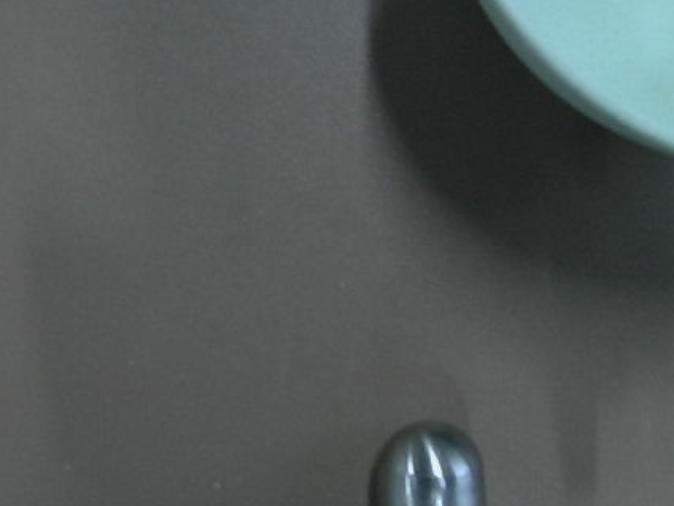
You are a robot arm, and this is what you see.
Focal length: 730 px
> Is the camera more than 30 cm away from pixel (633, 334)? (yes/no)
No
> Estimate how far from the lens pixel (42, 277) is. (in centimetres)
It's roughly 17.9 cm from the lens.
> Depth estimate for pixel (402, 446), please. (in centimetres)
I'd estimate 16.7 cm.
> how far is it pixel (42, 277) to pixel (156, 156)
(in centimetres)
I'd say 3.9 cm.
